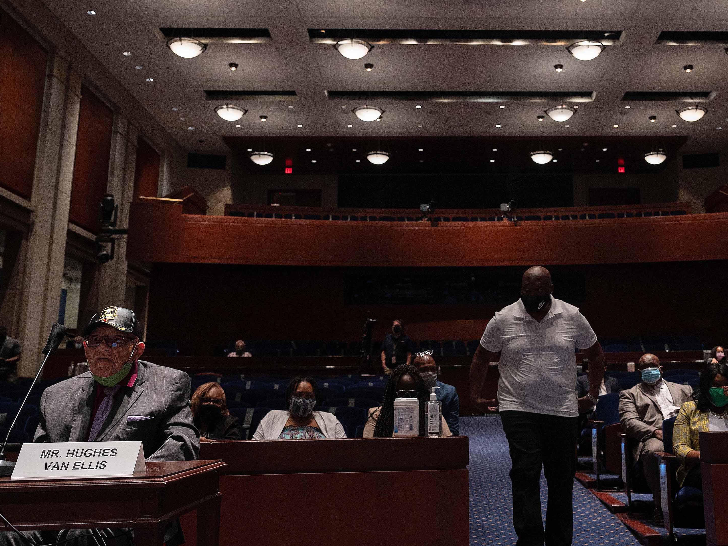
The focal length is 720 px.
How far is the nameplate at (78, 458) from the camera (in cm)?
179.4
